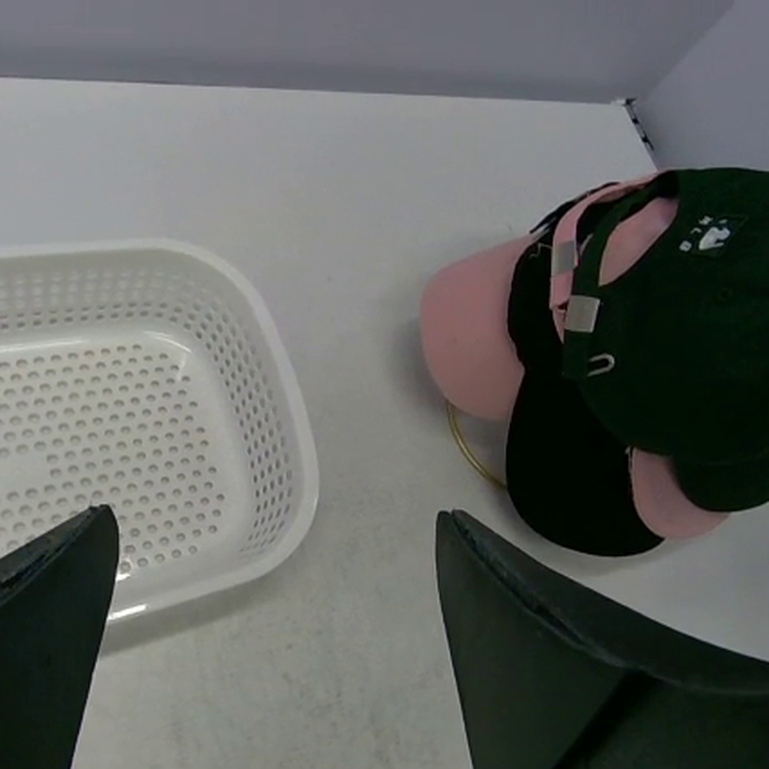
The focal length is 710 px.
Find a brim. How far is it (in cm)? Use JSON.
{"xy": [472, 361], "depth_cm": 51.8}
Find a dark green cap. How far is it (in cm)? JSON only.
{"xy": [728, 352], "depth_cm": 37.9}
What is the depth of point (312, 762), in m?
0.474
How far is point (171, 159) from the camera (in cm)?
61.8
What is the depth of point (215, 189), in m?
0.621
